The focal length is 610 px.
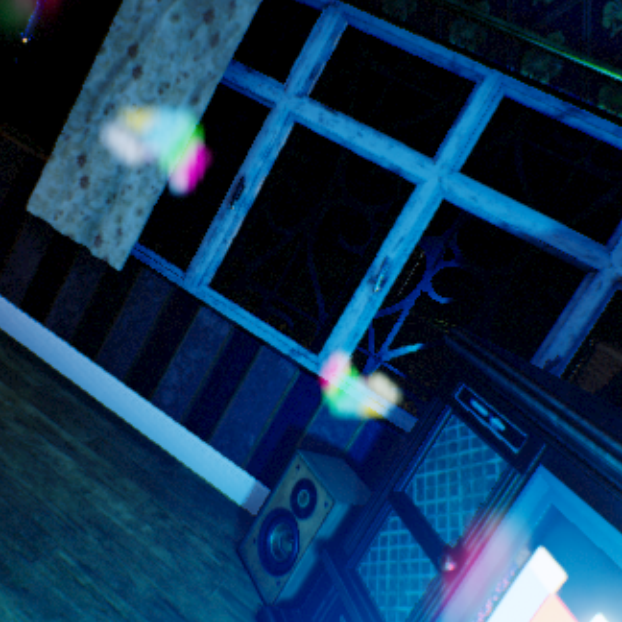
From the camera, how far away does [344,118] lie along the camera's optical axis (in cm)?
311

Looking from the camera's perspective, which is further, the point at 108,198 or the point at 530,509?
the point at 108,198

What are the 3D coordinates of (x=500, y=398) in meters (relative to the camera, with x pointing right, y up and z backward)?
(0.59, -0.27, -1.99)

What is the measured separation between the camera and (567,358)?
2920 mm

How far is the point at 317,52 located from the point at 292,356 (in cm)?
157

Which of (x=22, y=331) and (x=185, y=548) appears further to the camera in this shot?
(x=22, y=331)

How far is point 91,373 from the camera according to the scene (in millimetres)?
3396

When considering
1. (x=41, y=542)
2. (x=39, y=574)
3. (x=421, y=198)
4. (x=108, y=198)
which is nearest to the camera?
(x=39, y=574)

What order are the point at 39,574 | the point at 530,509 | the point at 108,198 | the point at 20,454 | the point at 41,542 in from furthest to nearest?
1. the point at 108,198
2. the point at 20,454
3. the point at 41,542
4. the point at 39,574
5. the point at 530,509

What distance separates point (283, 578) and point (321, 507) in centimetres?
35

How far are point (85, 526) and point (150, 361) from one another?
1.06 meters

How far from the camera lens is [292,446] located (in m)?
3.13

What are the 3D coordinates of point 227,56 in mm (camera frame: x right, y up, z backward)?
(-425, 1278, -2997)

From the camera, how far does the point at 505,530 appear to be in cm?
189

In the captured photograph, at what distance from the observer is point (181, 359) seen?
3.27m

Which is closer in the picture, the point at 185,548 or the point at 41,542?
the point at 41,542

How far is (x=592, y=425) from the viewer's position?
169 cm

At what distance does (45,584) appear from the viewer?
2.07 meters

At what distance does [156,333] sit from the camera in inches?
130

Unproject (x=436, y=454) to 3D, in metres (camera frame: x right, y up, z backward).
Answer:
(0.43, -0.50, -2.22)

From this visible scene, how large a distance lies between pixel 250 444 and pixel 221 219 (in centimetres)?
119

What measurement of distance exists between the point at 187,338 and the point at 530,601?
2043 mm

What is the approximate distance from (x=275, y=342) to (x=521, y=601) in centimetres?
174
